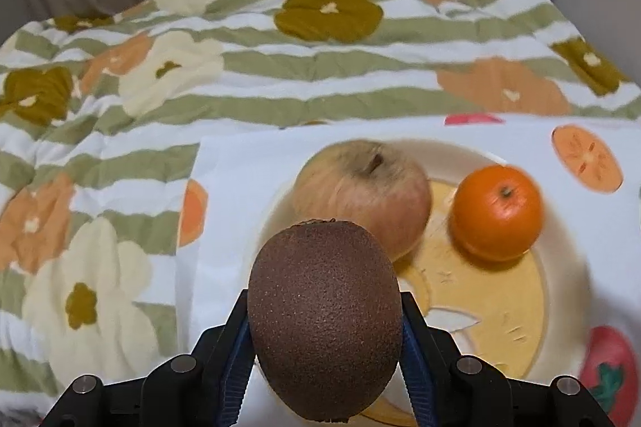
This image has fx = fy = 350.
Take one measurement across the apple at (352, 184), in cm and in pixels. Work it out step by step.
Physical size ≈ 6.7 cm
Edge pixels: (305, 164), (428, 218)
Size in pixels = sqrt((428 - 305)^2 + (218 - 164)^2) = 134 px
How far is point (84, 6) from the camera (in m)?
0.903
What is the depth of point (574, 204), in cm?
22.9
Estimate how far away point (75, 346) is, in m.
0.368
